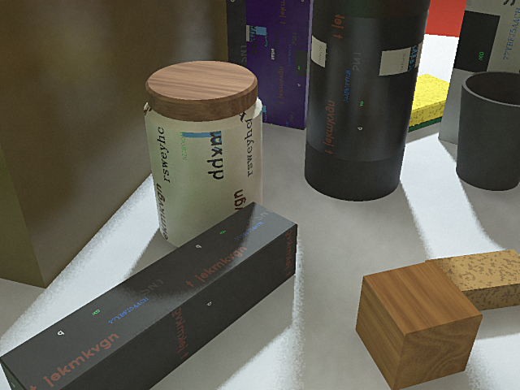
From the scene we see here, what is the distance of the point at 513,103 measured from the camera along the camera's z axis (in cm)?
47.4

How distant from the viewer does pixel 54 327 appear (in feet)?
0.891

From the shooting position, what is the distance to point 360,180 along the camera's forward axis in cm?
43.7

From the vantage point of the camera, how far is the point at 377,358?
0.993ft

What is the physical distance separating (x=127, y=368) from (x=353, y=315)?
0.148 meters

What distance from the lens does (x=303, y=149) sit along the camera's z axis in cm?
52.6

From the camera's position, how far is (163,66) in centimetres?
47.8

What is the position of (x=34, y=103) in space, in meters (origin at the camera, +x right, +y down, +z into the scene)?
(-0.139, -0.056, 0.319)

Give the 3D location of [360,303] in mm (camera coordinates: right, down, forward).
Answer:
(61, 66, 313)

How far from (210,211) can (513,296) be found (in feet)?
0.688

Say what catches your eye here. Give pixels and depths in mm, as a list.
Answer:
- block (416, 324): 271 mm
- cup (489, 131): 429 mm

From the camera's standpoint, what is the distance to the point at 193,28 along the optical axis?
52.9cm

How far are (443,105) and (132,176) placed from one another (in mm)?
341

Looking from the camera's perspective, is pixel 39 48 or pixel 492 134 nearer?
pixel 39 48

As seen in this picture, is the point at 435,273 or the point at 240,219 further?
the point at 240,219

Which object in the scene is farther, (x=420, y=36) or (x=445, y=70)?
(x=445, y=70)

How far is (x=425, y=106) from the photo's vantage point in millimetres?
553

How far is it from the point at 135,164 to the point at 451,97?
31.4 centimetres
